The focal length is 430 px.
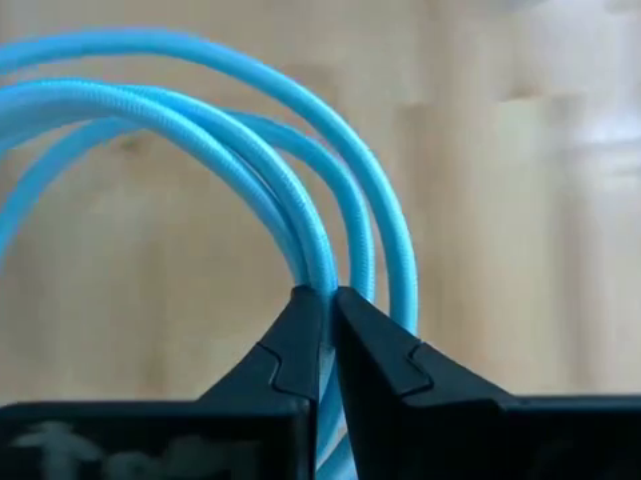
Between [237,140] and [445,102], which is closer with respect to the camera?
[237,140]

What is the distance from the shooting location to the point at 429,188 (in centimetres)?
20.5

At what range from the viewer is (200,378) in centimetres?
17.9

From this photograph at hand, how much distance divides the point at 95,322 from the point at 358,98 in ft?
0.48

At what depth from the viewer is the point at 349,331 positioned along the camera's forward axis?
87 mm

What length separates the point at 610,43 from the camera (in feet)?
0.76

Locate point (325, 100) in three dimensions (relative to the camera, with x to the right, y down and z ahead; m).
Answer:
(0.002, -0.061, 0.192)

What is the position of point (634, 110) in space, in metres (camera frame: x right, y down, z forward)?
(0.162, -0.067, 0.236)

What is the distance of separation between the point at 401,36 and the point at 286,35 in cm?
5.3

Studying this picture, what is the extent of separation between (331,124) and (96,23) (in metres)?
0.12

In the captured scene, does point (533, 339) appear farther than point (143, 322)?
Yes

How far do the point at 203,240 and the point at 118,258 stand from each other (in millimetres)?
34

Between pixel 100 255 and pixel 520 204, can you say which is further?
pixel 520 204

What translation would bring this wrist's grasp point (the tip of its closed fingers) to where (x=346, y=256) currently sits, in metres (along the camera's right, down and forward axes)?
(0.008, -0.011, 0.084)

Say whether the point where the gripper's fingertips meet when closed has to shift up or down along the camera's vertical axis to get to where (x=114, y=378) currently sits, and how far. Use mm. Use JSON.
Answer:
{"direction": "down", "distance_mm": 38}

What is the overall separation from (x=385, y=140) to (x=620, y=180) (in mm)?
130

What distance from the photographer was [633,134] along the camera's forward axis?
23.5 centimetres

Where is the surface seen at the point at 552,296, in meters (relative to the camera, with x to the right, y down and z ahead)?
(0.112, 0.028, 0.220)

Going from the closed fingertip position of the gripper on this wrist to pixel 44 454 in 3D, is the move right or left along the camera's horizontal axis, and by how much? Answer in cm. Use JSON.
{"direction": "left", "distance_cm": 2.5}

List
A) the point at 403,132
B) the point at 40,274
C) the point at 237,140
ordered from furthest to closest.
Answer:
the point at 403,132 → the point at 40,274 → the point at 237,140

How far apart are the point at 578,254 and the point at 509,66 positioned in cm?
9.9

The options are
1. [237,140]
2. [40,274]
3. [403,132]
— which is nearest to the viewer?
[237,140]

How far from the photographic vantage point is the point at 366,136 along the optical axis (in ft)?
0.65

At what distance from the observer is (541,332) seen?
0.22 meters

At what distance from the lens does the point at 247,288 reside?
18.4cm

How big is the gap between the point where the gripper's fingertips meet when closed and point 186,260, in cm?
9.0

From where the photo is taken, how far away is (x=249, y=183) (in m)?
0.10
